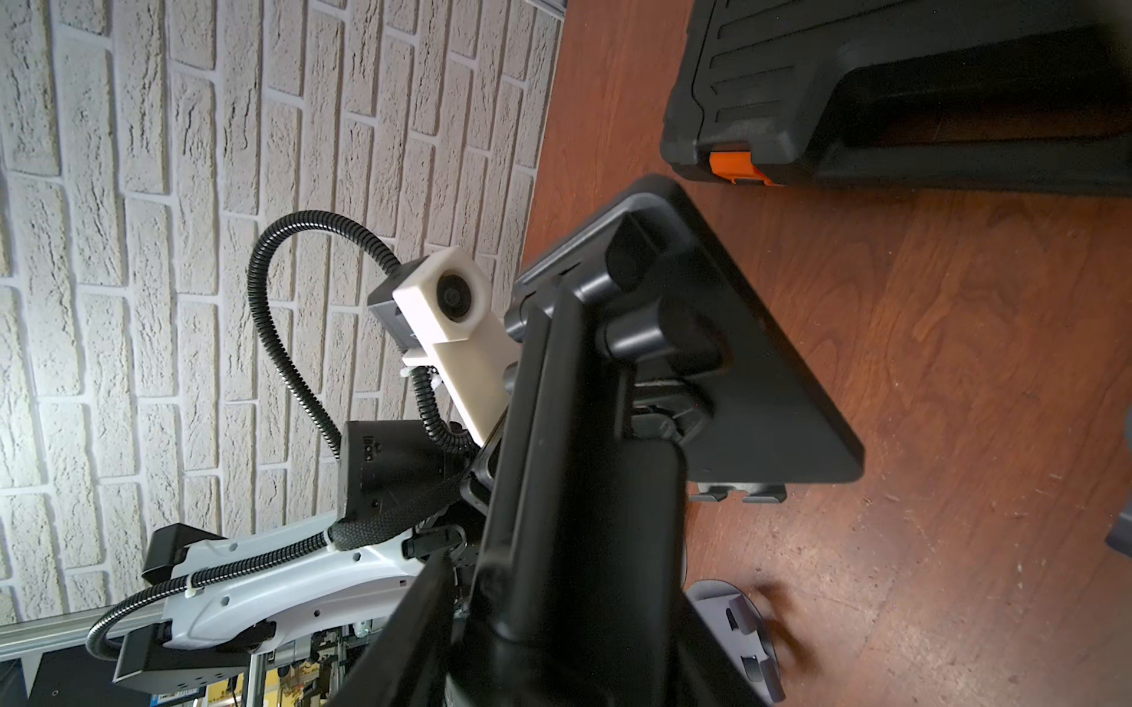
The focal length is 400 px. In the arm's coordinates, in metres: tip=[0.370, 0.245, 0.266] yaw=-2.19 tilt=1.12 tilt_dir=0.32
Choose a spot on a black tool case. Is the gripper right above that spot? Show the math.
Black tool case: pixel (799, 77)
Spot straight below the gripper: (932, 472)
Error right in the picture ≈ -0.019 m
Error up in the picture ≈ 0.200 m
Picture right, in the arm's axes = (cos(yaw), sin(yaw)) = (cos(-2.19), sin(-2.19)) = (-0.580, -0.814)
Picture up, in the arm's axes = (-sin(yaw), cos(yaw)) = (0.814, -0.580)
Move = error right * picture right + error up * picture up = -0.019 * (-0.580, -0.814) + 0.200 * (0.814, -0.580) = (0.174, -0.101) m
New position = tip + move = (0.370, 0.245) + (0.174, -0.101) = (0.544, 0.144) m
Length of the move = sqrt(0.174^2 + (-0.101)^2) = 0.201 m
Lined up (within 0.02 m)? 0.201 >= 0.02, so no
